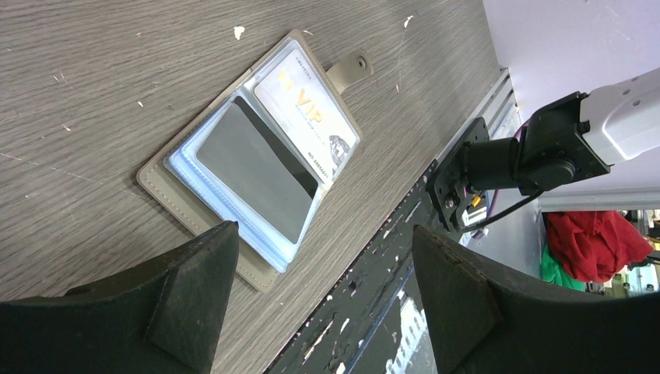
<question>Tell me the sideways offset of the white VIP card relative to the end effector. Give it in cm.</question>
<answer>left 2.2</answer>
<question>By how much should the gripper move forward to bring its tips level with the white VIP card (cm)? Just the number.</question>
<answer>11.6</answer>
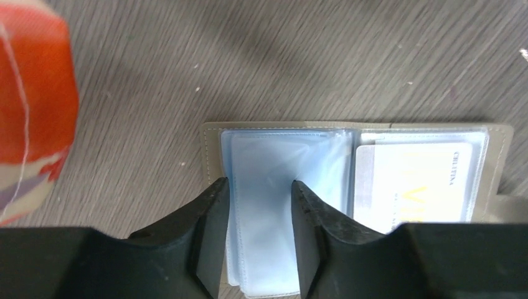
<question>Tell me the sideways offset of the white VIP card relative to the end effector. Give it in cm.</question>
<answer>right 8.1</answer>
